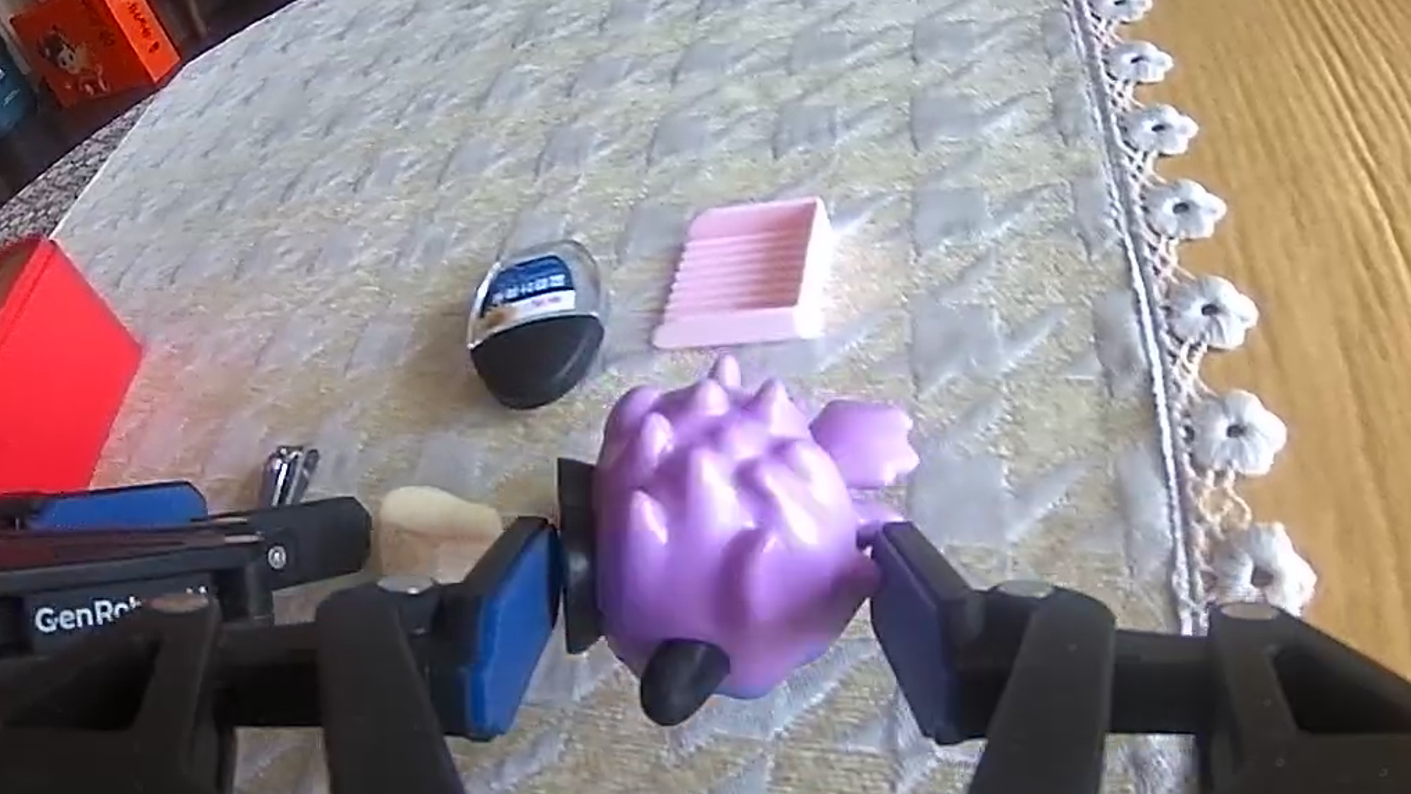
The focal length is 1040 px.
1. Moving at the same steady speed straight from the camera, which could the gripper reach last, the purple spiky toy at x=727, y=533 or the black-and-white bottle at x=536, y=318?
The black-and-white bottle
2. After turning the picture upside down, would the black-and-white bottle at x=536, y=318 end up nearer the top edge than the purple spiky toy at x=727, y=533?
No
